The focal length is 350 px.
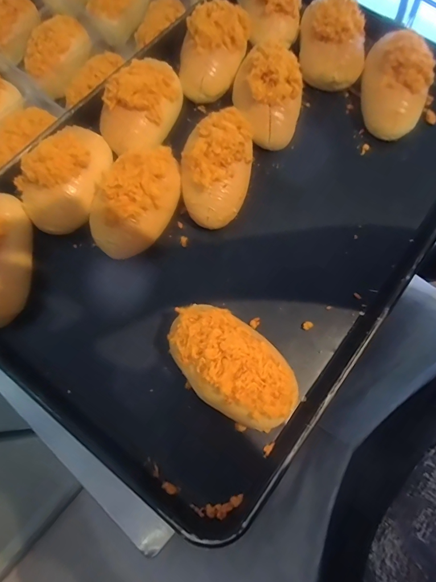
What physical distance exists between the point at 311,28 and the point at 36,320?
0.462 meters

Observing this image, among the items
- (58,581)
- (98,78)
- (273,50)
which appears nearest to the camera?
(273,50)

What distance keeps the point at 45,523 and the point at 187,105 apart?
1.104 m

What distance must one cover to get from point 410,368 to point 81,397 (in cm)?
34.1

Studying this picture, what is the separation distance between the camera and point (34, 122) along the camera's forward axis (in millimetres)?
422

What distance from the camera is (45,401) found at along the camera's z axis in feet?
0.996

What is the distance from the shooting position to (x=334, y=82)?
0.432m

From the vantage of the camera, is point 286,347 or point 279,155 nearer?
point 286,347

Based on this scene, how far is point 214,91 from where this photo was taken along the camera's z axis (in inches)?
16.57

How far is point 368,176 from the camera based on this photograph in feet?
1.347

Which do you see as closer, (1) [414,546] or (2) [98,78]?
(1) [414,546]

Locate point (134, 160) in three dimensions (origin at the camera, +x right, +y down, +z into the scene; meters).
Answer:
(-0.080, -0.125, 0.336)

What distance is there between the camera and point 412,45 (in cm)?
38.9

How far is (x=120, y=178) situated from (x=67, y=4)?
0.412m

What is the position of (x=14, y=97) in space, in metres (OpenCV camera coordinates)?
(-0.267, -0.254, 0.460)

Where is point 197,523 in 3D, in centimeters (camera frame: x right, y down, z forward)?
(-1.7, 19.3, 29.2)

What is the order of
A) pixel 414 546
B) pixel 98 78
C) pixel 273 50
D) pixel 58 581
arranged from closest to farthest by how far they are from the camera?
pixel 414 546
pixel 273 50
pixel 98 78
pixel 58 581

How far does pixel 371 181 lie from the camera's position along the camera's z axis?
40.9 centimetres

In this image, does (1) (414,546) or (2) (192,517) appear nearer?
(1) (414,546)

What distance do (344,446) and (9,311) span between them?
34.4 centimetres

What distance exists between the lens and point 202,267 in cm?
37.4

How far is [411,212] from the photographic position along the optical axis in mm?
394

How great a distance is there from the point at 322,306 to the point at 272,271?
0.064 m
